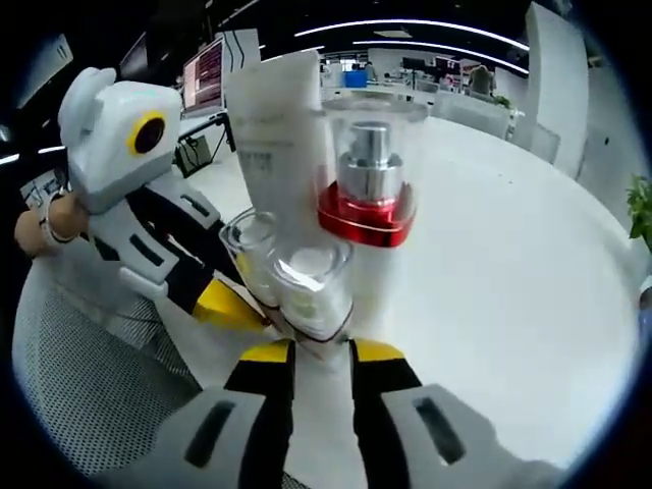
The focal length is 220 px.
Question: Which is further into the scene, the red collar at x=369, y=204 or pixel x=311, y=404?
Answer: Seen from the camera, of the red collar at x=369, y=204 and pixel x=311, y=404 the further one is pixel x=311, y=404.

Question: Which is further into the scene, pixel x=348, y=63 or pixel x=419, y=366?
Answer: Seen from the camera, of pixel x=348, y=63 and pixel x=419, y=366 the further one is pixel x=348, y=63.

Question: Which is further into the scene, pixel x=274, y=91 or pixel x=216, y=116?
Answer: Seen from the camera, of pixel x=274, y=91 and pixel x=216, y=116 the further one is pixel x=216, y=116.

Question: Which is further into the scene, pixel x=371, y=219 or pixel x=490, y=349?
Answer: Seen from the camera, of pixel x=371, y=219 and pixel x=490, y=349 the further one is pixel x=490, y=349.

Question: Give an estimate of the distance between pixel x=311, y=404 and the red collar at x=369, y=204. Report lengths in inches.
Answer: As the crow flies, pixel x=311, y=404 to the red collar at x=369, y=204 is 5.8 inches.

